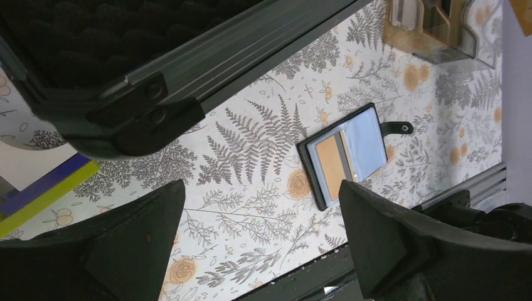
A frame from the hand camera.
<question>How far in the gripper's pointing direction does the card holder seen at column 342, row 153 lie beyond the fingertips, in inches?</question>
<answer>roughly 6.4 inches</answer>
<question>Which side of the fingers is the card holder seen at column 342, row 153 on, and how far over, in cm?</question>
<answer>10.8 centimeters to the right</answer>
